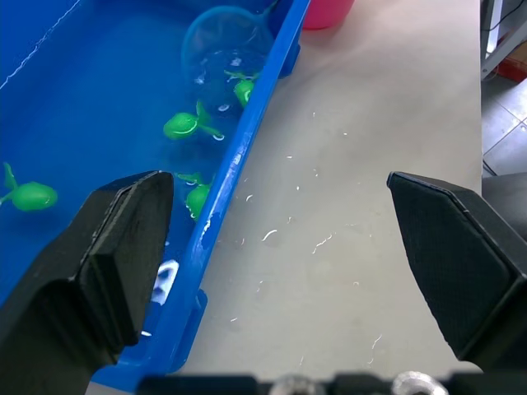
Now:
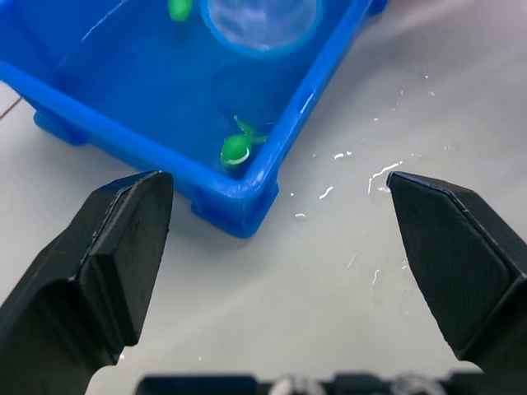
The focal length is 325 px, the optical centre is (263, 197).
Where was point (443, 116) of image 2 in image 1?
[333, 153]
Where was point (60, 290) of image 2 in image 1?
on the gripper
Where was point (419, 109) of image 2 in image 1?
[311, 149]
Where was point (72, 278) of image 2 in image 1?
on the gripper
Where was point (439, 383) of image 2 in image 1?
on the gripper
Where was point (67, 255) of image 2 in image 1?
on the gripper
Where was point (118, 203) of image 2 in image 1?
on the gripper
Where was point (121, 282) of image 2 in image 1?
on the gripper
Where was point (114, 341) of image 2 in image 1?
on the gripper
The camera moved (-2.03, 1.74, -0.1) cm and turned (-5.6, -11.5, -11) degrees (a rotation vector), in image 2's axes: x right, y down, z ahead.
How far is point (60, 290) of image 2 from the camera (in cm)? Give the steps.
Same point in image 1: it moves with the camera, so can't triangulate
Depth by eye ≈ 5.3 cm
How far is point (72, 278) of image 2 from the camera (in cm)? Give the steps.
Same point in image 1: it moves with the camera, so can't triangulate
Depth by eye ≈ 5.3 cm
